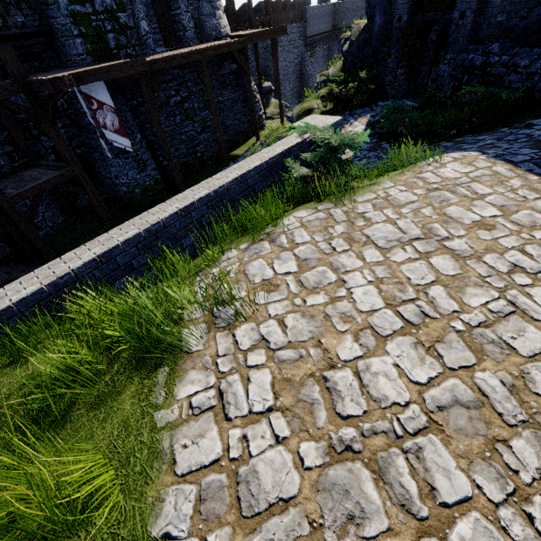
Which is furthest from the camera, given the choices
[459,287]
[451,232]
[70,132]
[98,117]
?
[70,132]

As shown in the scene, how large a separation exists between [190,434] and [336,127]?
25.0 feet

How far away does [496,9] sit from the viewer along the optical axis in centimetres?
904

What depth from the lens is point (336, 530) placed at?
160cm

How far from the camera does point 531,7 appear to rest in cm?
925

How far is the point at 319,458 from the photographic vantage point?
1.87 m

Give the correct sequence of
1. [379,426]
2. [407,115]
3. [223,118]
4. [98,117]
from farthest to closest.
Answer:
1. [223,118]
2. [98,117]
3. [407,115]
4. [379,426]

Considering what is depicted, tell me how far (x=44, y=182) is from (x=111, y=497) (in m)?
13.3

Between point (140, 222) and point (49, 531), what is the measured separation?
395 centimetres

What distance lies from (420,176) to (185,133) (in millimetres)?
15925

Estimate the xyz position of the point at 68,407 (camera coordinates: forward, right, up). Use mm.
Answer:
(2434, -1745, -1187)

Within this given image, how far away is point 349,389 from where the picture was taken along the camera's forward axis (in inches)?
85.9

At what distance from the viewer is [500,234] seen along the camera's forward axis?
3277 mm

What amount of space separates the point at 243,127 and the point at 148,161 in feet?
29.3

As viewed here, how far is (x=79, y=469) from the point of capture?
2.04 meters

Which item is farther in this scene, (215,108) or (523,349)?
(215,108)

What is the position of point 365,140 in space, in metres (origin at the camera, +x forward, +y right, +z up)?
(5.07, 1.73, 2.36)

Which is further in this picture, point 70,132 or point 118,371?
point 70,132

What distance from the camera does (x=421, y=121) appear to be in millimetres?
9305

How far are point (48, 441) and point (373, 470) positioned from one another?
239cm

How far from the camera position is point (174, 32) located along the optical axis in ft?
54.4

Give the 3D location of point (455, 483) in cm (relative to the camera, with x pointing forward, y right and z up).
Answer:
(168, 113, -130)

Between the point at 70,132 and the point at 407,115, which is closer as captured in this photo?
the point at 407,115
